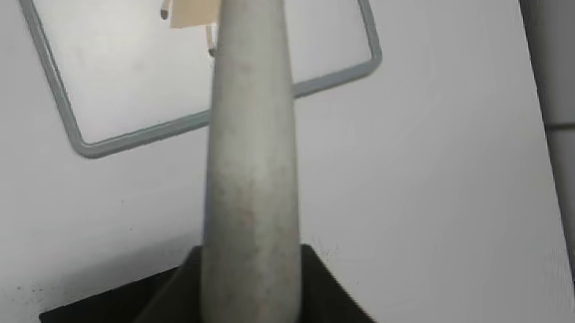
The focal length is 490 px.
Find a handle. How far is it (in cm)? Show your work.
Position in the image: (248, 161)
Endpoints: (207, 175), (296, 175)
Apparent size = 296 - 207 = 89 px
Actual size: about 1.7 cm
Distance = focal length * actual size / apparent size = 490 * 1.7 / 89 = 9.4 cm
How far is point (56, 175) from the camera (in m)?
0.315
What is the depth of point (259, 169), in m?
0.088
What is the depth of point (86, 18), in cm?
30.8
